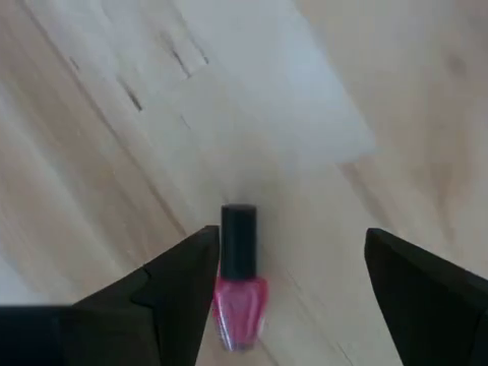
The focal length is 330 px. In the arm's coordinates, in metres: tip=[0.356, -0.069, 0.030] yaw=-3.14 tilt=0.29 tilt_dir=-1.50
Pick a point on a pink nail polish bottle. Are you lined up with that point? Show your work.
Pink nail polish bottle: pixel (231, 279)
Where the gripper would land: (287, 220)
Gap right in the image ≈ -0.024 m
Gap up in the image ≈ -0.023 m
Image right, in the arm's axes = (cos(yaw), sin(yaw)) = (cos(-3.14), sin(-3.14)) = (-1.000, -0.002)
Image up, in the arm's axes = (-sin(yaw), cos(yaw)) = (0.002, -1.000)
Move = gap right * image right + gap up * image up = -0.024 * (-1.000, -0.002) + (-0.023) * (0.002, -1.000) = (0.024, 0.023) m
Target = tip + move = (0.356, -0.069) + (0.024, 0.023) = (0.380, -0.046) m
Length of the move = sqrt(0.024^2 + 0.023^2) = 0.033 m
Lined up (within 0.02 m)? 0.033 >= 0.02, so no
